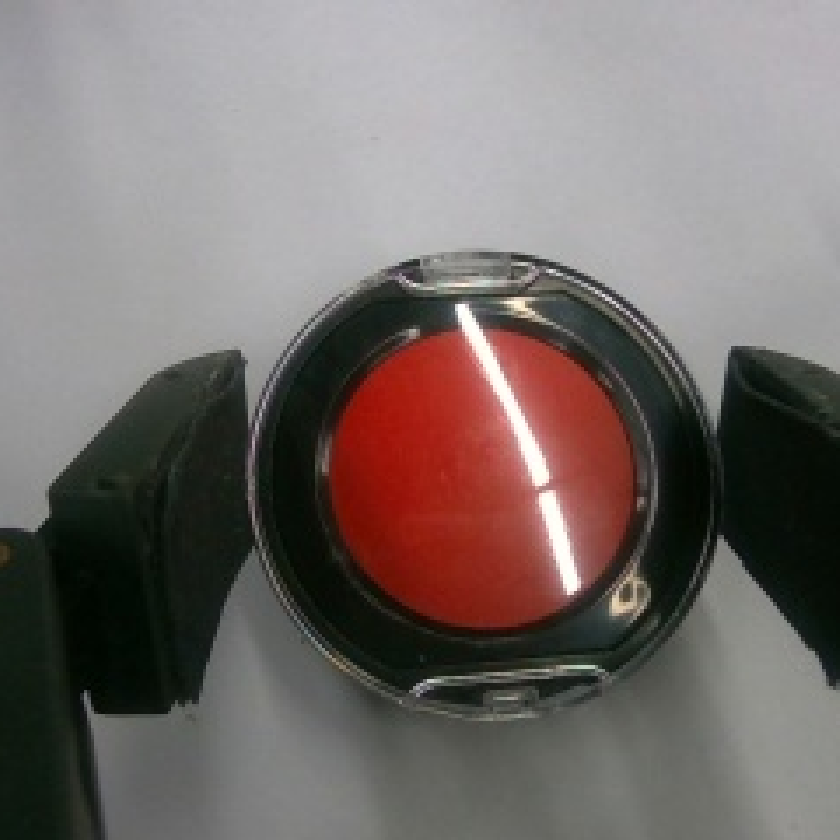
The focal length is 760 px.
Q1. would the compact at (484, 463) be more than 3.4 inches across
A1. no

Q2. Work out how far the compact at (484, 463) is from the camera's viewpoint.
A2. The depth of the compact at (484, 463) is 0.088 meters.

